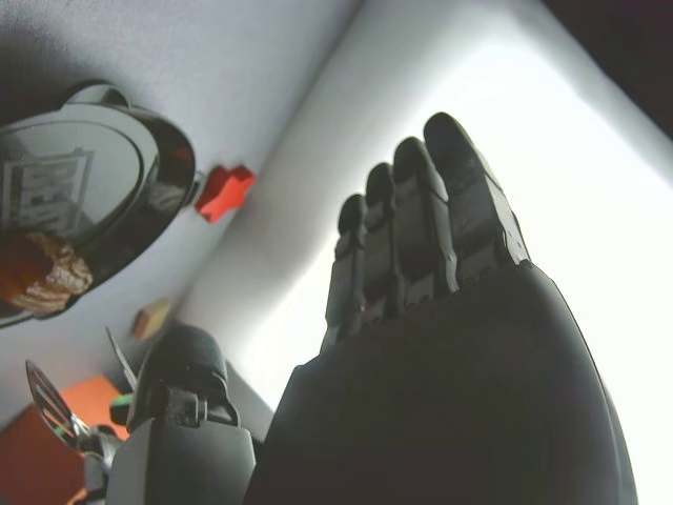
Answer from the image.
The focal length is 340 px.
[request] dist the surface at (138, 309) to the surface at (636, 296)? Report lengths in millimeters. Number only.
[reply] 493
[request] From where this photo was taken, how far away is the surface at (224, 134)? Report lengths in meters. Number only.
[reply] 0.250
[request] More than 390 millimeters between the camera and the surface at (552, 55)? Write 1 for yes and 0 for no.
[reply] 0
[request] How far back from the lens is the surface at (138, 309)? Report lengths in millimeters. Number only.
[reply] 368
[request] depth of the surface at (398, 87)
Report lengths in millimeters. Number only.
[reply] 286
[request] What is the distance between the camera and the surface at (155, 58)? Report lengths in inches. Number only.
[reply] 6.4
